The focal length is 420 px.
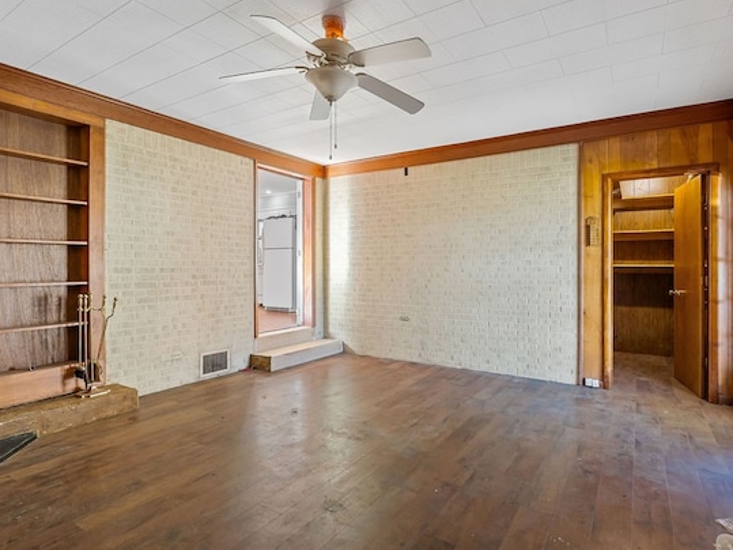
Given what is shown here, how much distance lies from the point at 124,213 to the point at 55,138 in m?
0.84

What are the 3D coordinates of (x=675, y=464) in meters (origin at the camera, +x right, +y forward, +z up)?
(2.05, 2.67, -1.26)

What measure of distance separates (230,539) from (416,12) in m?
3.10

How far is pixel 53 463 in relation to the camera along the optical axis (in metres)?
2.89

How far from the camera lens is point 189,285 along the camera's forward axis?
4866mm

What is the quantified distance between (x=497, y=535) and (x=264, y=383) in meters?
3.33

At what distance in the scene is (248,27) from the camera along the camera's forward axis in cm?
282

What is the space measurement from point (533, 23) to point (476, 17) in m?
0.39

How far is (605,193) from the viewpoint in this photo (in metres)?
4.44

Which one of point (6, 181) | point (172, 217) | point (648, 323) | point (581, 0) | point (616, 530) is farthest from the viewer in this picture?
point (648, 323)

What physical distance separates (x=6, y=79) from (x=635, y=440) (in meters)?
5.70

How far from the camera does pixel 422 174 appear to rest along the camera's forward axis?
18.9ft

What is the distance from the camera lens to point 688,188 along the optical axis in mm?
4355

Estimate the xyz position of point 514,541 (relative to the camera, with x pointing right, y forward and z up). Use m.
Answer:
(0.71, 1.96, -1.27)

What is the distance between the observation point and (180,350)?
4754 millimetres

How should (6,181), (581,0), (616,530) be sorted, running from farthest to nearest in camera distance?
(6,181) → (581,0) → (616,530)

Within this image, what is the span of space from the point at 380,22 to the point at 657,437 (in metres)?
3.62

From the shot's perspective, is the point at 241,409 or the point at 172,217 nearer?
the point at 241,409

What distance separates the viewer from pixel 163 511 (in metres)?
2.29

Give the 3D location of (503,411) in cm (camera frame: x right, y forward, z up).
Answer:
(126, 376, -125)

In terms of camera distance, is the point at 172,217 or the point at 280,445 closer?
the point at 280,445

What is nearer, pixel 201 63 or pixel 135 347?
pixel 201 63

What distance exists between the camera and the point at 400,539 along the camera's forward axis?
2.00m
